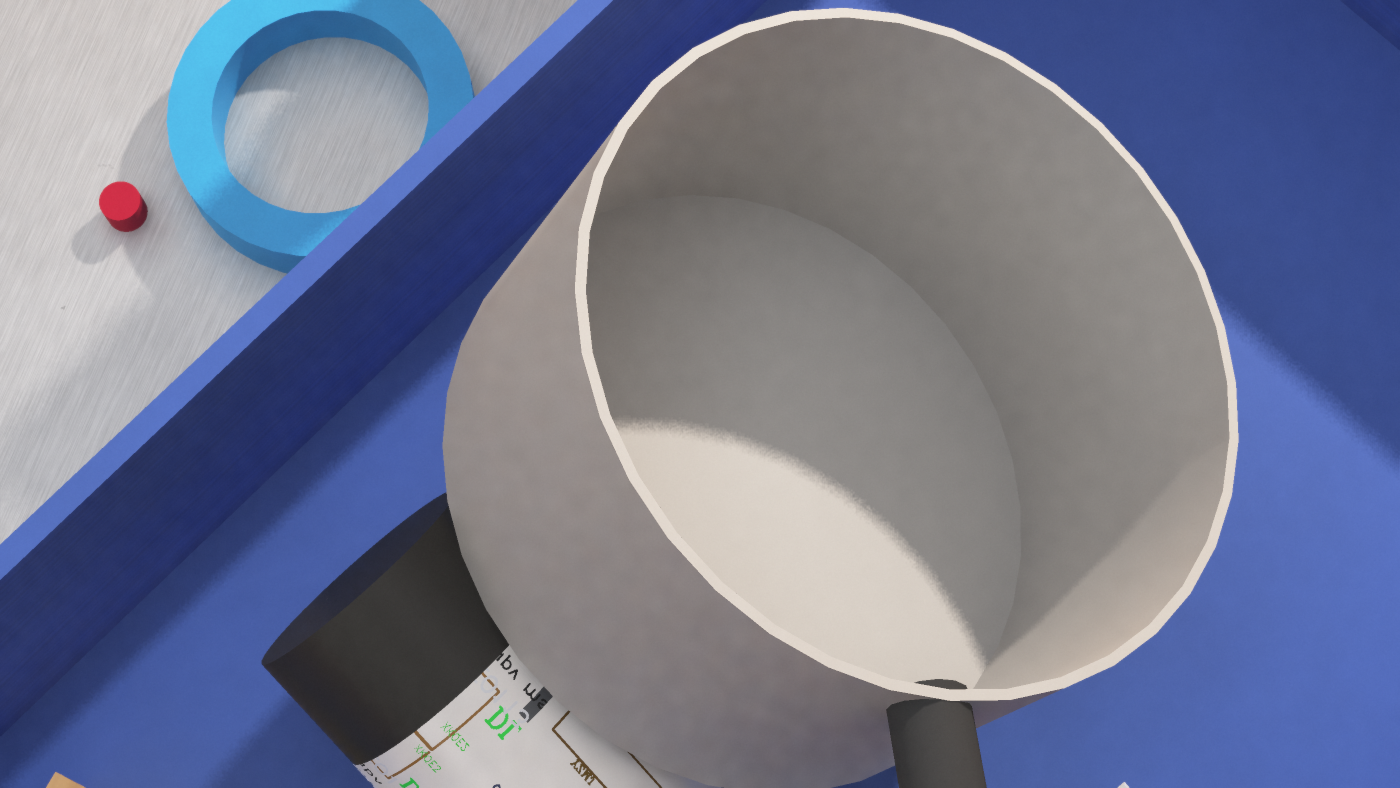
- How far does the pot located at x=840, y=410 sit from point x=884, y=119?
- 9.4 cm
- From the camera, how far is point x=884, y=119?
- 78.9 cm
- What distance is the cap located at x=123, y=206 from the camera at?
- 92.4 cm
